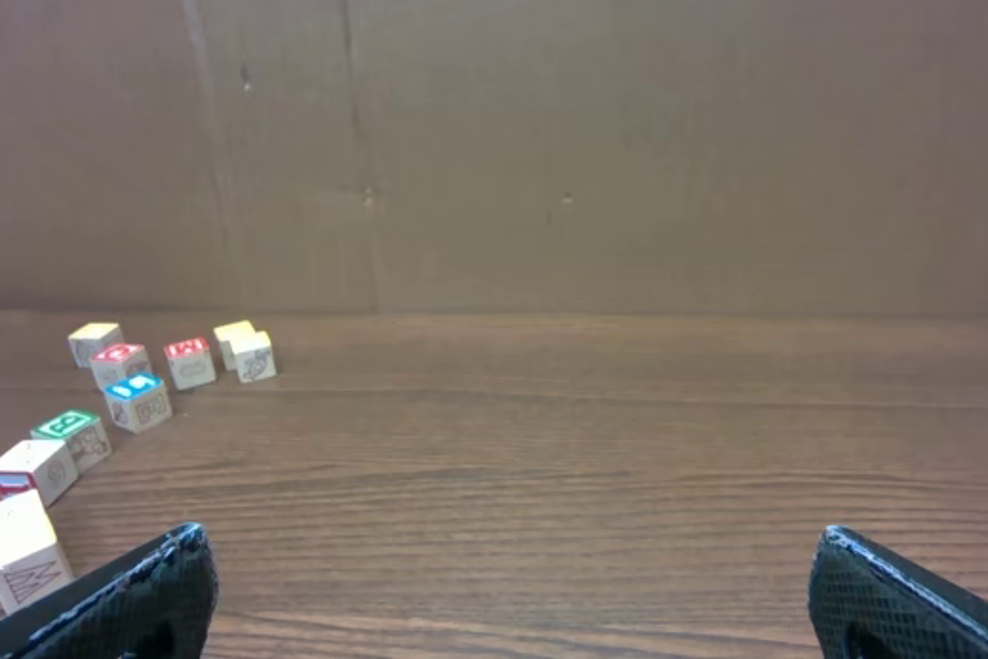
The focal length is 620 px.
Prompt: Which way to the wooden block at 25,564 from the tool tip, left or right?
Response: left

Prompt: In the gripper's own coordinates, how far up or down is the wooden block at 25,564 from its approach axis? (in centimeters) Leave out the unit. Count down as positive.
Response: 16.0

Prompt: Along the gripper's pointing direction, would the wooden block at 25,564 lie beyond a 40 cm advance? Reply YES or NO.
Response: NO

